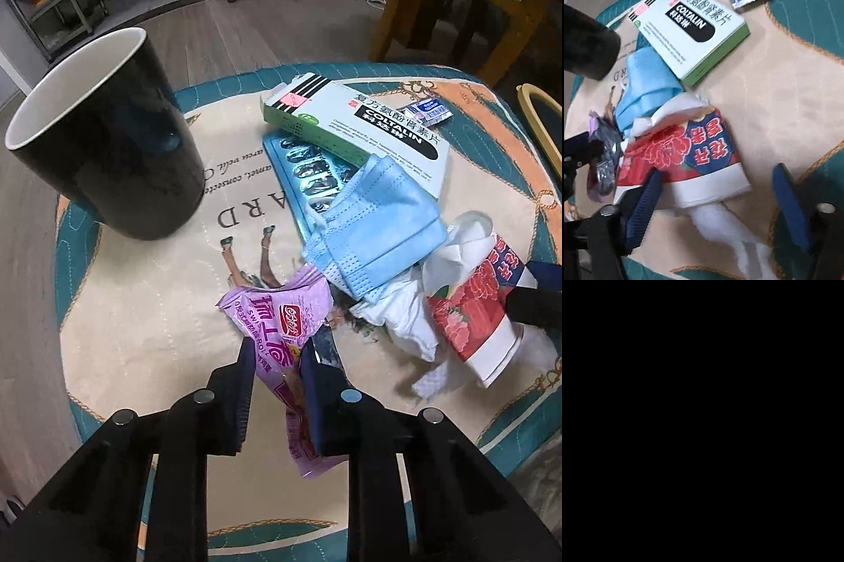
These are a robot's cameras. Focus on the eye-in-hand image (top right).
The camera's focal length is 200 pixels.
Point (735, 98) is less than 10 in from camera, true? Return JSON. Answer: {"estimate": true}
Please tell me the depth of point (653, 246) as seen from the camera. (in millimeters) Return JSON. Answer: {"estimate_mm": 179}
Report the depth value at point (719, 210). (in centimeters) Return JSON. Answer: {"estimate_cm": 13.1}
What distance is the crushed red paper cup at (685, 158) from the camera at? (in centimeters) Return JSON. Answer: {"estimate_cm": 13.1}
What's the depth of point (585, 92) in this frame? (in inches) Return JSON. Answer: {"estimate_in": 11.0}
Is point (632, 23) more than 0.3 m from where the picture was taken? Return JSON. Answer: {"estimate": false}
